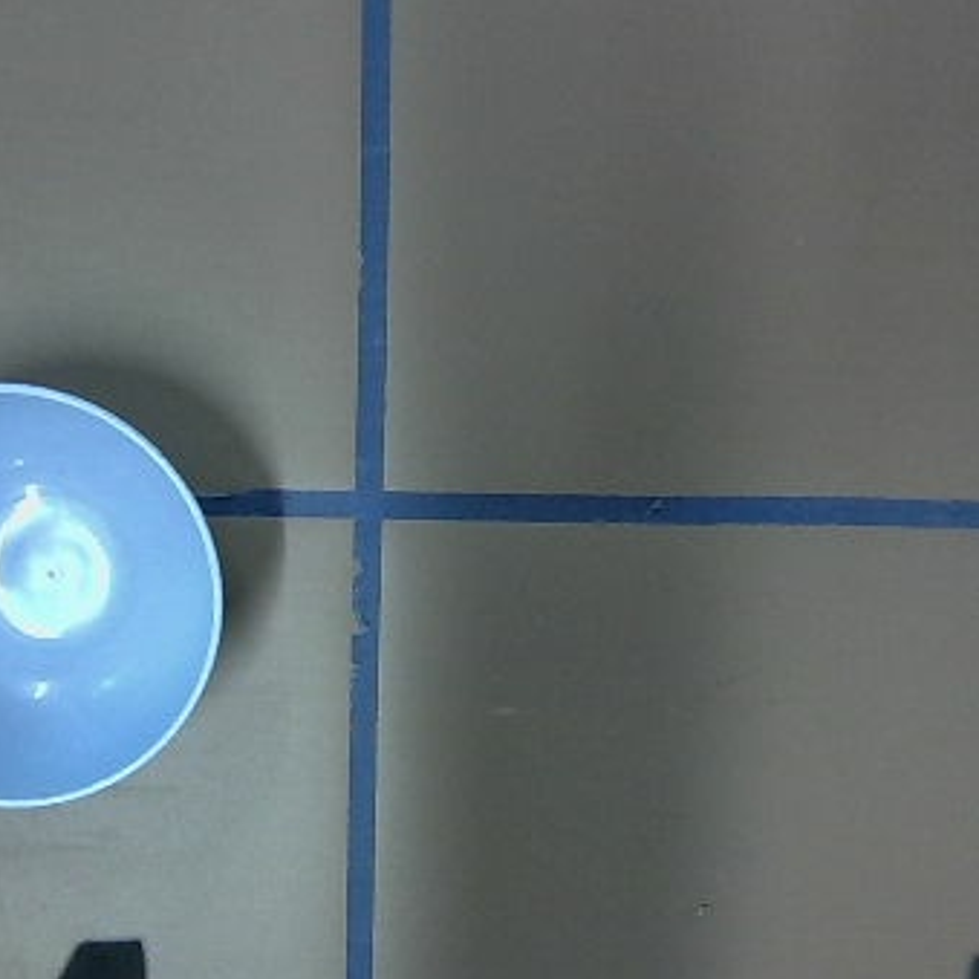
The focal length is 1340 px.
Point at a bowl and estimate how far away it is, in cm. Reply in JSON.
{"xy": [4, 567], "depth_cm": 47.1}
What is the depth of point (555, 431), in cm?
46.6
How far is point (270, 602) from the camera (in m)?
0.478
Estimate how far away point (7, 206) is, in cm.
45.6
